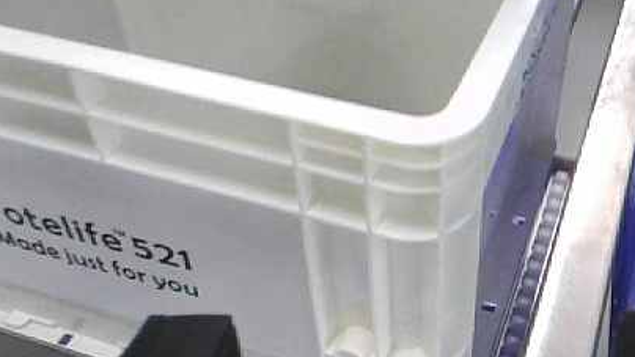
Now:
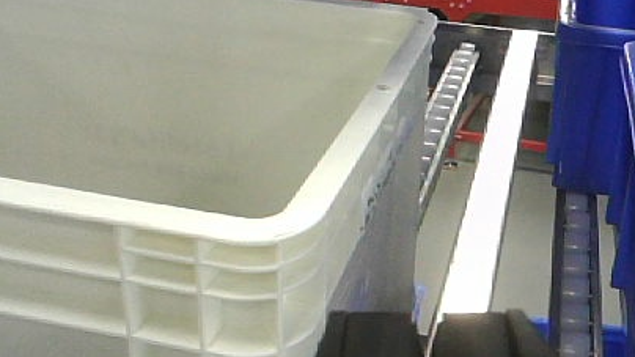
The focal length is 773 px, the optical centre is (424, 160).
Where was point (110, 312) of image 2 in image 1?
[283, 190]
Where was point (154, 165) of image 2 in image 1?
[300, 3]
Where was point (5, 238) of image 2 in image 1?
[185, 121]
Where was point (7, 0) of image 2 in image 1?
out of view
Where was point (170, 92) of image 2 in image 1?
out of view
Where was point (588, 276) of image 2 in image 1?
out of view
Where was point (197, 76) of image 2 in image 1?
out of view
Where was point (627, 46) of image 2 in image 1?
out of view
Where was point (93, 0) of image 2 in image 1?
out of view
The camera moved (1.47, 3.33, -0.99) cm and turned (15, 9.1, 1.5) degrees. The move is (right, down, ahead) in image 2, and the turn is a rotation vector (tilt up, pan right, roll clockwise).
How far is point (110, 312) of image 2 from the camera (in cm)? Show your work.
In image 1: (283, 190)
Lens distortion: small
Without the rotation = (283, 190) rotated by (-15, -9.1, -1.5) degrees = (144, 412)
Disparity in y = 412 - 312 = 100 px
Pixels from centre = 412 - 160 = 252 px
Depth = (focal length * move down - pixels from centre * move ahead) / disparity = (773 * 3.33 - 252 * (-0.99)) / 100 = (2574.09 - (-249.48)) / 100 = 2823.57 / 100 = 28.2 cm
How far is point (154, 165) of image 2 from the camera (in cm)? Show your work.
In image 1: (300, 3)
Lens distortion: small
Without the rotation = (300, 3) rotated by (-15, -9.1, -1.5) degrees = (171, 211)
Disparity in y = 211 - 165 = 46 px
Pixels from centre = 211 - 160 = 51 px
Depth = (focal length * move down - pixels from centre * move ahead) / disparity = (773 * 3.33 - 51 * (-0.99)) / 46 = (2574.09 - (-50.49)) / 46 = 2624.58 / 46 = 57.1 cm
